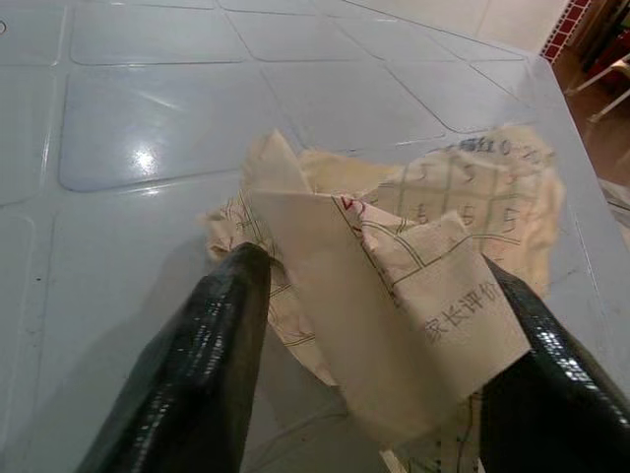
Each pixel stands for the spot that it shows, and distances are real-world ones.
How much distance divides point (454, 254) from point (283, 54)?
25.3 centimetres

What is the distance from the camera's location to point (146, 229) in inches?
5.16

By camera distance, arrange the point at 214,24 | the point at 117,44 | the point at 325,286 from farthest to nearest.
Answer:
the point at 214,24 → the point at 117,44 → the point at 325,286

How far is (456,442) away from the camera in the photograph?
0.075 m

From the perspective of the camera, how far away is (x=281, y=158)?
10.5 cm

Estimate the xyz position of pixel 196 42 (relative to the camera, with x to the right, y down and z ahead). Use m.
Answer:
(-0.078, -0.126, 0.264)

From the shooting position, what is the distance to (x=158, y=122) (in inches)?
7.15

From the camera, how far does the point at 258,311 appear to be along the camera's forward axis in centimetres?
8.5

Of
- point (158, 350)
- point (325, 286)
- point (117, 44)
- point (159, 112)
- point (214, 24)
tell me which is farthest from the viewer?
point (214, 24)

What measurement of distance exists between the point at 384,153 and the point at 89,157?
0.448ft

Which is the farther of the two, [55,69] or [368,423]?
[55,69]

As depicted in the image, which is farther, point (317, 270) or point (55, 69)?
point (55, 69)

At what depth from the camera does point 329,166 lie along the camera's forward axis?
0.132m

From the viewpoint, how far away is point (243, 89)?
0.226 m

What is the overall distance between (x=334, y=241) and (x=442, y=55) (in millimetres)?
355

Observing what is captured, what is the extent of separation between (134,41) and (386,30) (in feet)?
0.848

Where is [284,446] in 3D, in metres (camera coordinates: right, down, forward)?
(-0.007, 0.049, 0.092)

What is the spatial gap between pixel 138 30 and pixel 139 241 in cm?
19.6

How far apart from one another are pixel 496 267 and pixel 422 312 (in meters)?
0.022

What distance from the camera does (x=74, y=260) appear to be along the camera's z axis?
11.7cm

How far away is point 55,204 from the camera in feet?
0.429

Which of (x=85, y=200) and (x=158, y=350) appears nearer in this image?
(x=158, y=350)

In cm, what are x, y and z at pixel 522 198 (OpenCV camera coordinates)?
(5.8, -1.0, 11.1)
